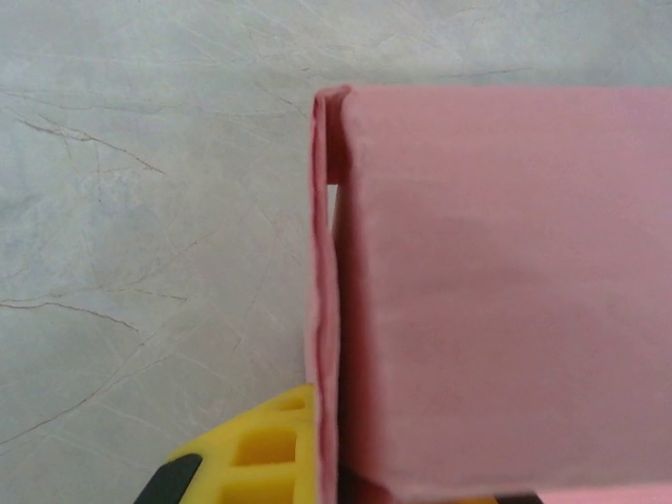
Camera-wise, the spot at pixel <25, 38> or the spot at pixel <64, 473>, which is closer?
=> The spot at pixel <64, 473>.
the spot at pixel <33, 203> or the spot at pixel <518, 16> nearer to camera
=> The spot at pixel <33, 203>.
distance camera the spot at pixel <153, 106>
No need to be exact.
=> 15 cm.
